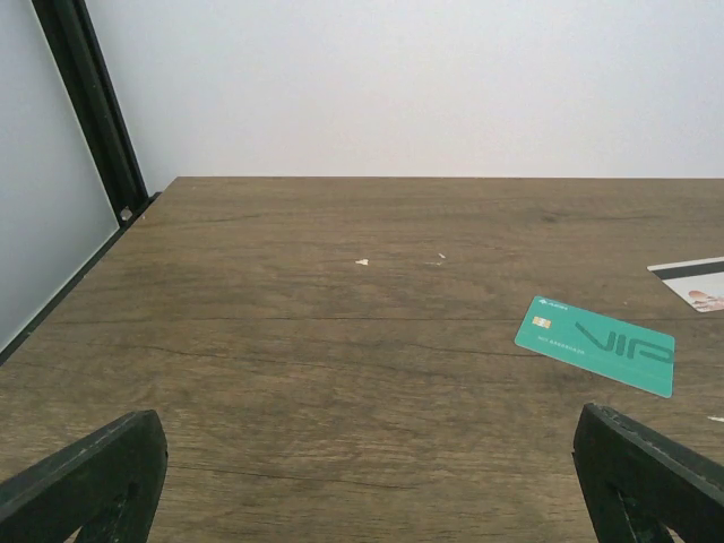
**Question:** Between point (644, 272) and point (10, 377), which is at greater depth?
**Answer:** Point (644, 272).

**Question:** Any idea how far point (10, 377) is from point (584, 239)?
**Answer:** Roughly 41.8 centimeters in a straight line.

**Question:** In this picture, how far from the camera is point (465, 405)?
**Answer:** Somewhere near 23.6 centimeters.

**Question:** Please report the distance between the lens and point (666, 509).
**Answer:** 6.7 centimeters or so.

**Question:** How far does point (584, 239) lie from the point of view of this shot?
**Answer:** The camera is 37.1 centimeters from point (584, 239).

**Question:** whether point (465, 391) is farther from the viewer than point (445, 137)
**Answer:** nope

**Question:** Tell me how far it is between point (644, 272) and point (465, 391).
**Answer:** About 19.1 centimeters.

